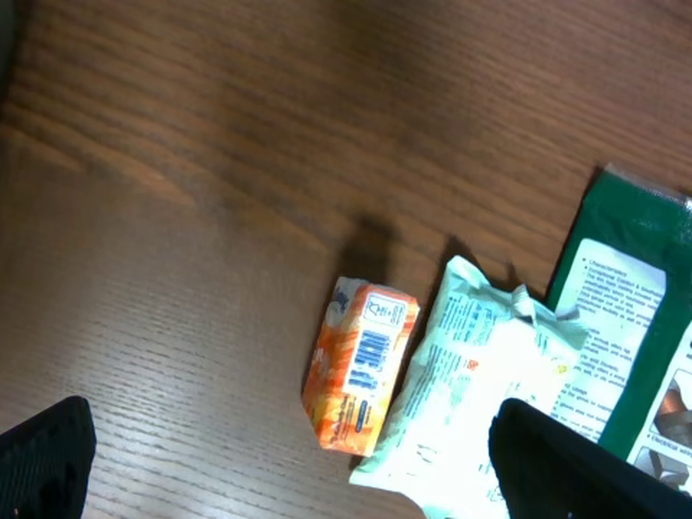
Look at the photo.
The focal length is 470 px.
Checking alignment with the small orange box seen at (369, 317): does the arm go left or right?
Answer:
right
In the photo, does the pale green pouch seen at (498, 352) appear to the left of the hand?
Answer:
no
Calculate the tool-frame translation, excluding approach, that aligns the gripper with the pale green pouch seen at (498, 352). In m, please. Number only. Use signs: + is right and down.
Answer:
0.105, 0.073
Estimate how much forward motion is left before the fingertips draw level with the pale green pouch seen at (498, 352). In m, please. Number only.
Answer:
0.119
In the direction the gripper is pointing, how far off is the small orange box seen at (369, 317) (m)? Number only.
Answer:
0.101
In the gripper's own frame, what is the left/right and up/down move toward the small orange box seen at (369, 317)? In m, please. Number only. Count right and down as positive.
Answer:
0.035, 0.040
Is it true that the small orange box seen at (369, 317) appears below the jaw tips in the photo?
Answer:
no
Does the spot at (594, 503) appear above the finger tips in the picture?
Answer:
no
